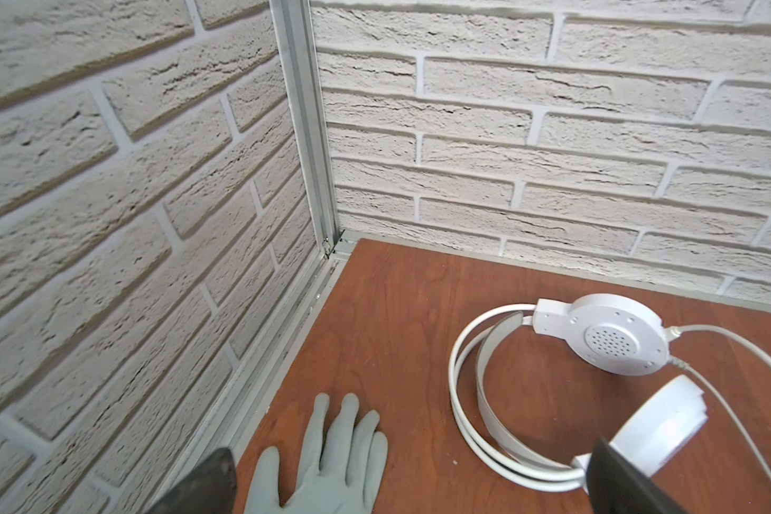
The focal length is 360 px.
- the grey glove @ (322, 482) left or right of hand: Left.
- Vertical fingertip aim correction toward the grey glove @ (322, 482) (wrist cam): Down.
- the grey glove @ (322, 482) camera range: 30.8 cm.
